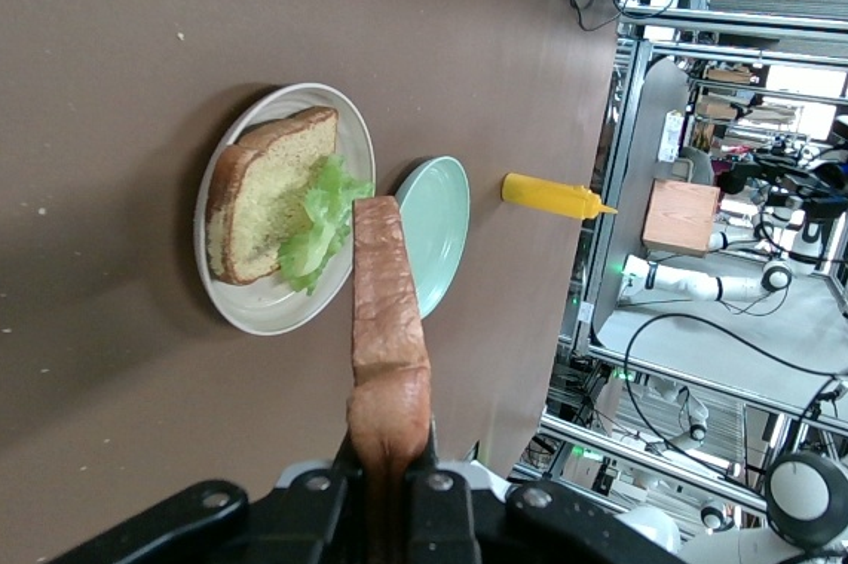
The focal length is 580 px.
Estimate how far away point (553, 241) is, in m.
1.369
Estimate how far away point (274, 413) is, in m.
0.523
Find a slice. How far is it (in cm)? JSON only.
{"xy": [263, 175], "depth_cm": 38.1}
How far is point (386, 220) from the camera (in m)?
0.202
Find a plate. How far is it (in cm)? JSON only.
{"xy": [266, 306], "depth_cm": 46.3}
